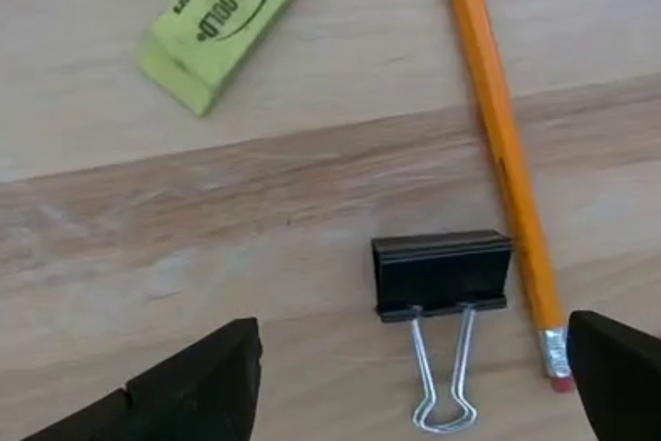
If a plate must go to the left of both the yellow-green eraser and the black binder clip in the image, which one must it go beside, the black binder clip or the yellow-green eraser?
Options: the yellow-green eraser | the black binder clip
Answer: the yellow-green eraser
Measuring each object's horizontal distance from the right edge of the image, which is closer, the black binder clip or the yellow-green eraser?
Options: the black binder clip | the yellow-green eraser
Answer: the black binder clip
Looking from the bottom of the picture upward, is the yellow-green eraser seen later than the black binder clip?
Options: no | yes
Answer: yes
